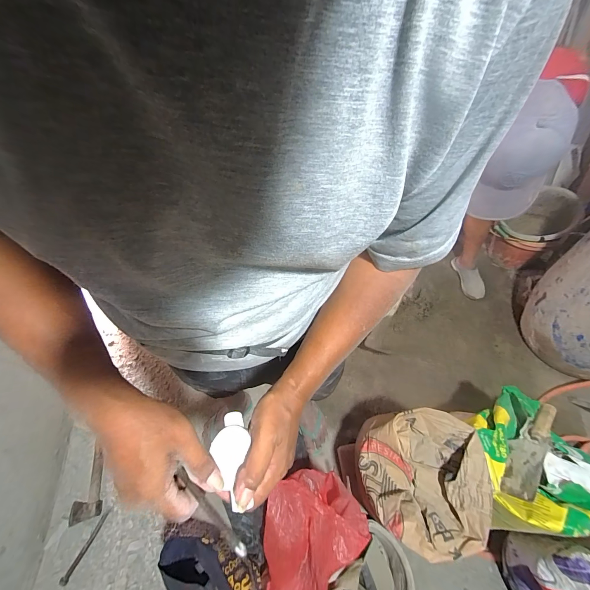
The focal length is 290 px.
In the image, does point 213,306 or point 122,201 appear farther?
point 213,306

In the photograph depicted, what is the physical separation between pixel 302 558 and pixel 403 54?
957 mm

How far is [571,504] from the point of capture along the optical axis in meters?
0.643

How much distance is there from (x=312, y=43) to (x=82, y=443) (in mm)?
1470

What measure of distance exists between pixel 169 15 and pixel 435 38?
11.8 cm

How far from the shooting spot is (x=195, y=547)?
72.3cm

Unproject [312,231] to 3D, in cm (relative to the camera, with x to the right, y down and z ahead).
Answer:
(1.1, -4.1, 18.9)

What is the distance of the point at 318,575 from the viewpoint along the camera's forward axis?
2.085 ft

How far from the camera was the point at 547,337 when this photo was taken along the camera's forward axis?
110.7 cm

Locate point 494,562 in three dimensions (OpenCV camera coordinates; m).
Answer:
(0.588, 0.795, 0.841)

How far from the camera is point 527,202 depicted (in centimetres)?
68.4

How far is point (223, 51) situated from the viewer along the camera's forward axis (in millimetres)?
120

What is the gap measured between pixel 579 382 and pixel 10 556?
6.636 feet

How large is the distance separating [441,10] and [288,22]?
0.071m

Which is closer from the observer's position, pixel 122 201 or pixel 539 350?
pixel 122 201

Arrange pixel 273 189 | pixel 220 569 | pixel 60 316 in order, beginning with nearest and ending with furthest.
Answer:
pixel 273 189, pixel 60 316, pixel 220 569

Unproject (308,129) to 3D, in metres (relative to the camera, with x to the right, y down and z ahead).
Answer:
(0.007, -0.085, 0.150)

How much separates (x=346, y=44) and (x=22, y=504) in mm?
1403

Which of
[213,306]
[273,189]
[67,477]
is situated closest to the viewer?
[273,189]

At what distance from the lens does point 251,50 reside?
0.121 metres

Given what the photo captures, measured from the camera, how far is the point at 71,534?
94.2cm

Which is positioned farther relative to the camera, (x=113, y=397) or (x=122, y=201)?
(x=113, y=397)

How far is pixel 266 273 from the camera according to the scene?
244 mm
